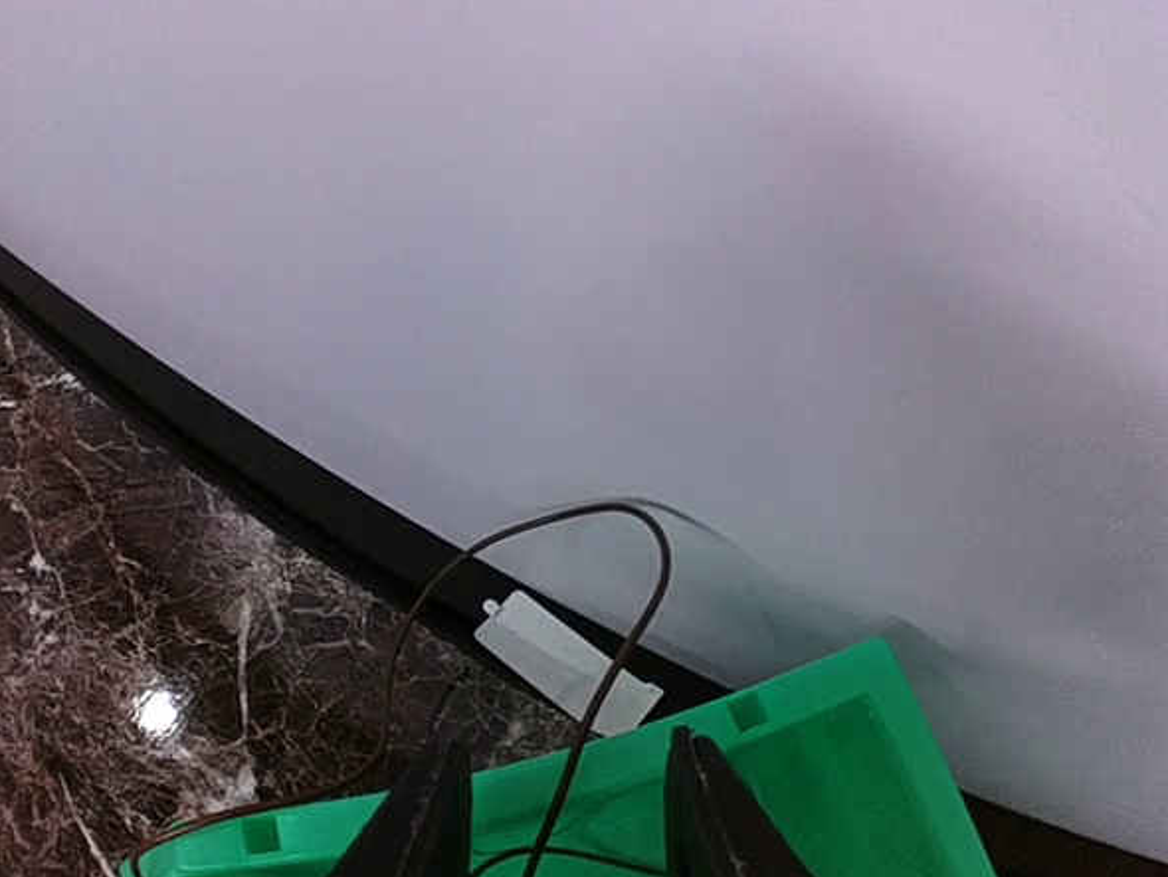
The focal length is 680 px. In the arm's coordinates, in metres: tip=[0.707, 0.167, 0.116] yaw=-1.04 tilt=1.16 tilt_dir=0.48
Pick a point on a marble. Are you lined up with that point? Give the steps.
Marble: at (159, 664)
Going straight down, the gripper lands at: (559, 784)
Offset right in the image ≈ -0.120 m
Offset up in the image ≈ 0.038 m
Image right, in the arm's axes = (cos(yaw), sin(yaw)) = (cos(-1.04), sin(-1.04)) = (0.506, -0.862)
Image up, in the arm's axes = (-sin(yaw), cos(yaw)) = (0.862, 0.506)
Move = offset right · image right + offset up · image up = -0.120 · (0.506, -0.862) + 0.038 · (0.862, 0.506) = (-0.028, 0.123) m
Goal = tip + move = (0.707, 0.167) + (-0.028, 0.123) = (0.679, 0.290) m
Length of the move = √((-0.028)² + 0.123²) = 0.126 m
Lined up (within 0.02 m)? 0.126 ≥ 0.02, so no
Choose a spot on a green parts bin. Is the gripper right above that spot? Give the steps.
Green parts bin: at (832, 743)
Going straight down, the gripper lands at: (559, 784)
Offset right in the image ≈ 0.062 m
Offset up in the image ≈ 0.010 m
Image right, in the arm's axes = (cos(yaw), sin(yaw)) = (cos(-1.04), sin(-1.04)) = (0.506, -0.862)
Image up, in the arm's axes = (-sin(yaw), cos(yaw)) = (0.862, 0.506)
Move = offset right · image right + offset up · image up = 0.062 · (0.506, -0.862) + 0.010 · (0.862, 0.506) = (0.040, -0.048) m
Goal = tip + move = (0.707, 0.167) + (0.040, -0.048) = (0.747, 0.119) m
Length of the move = √(0.040² + (-0.048)²) = 0.062 m
Lined up (within 0.02 m)? 0.062 ≥ 0.02, so no
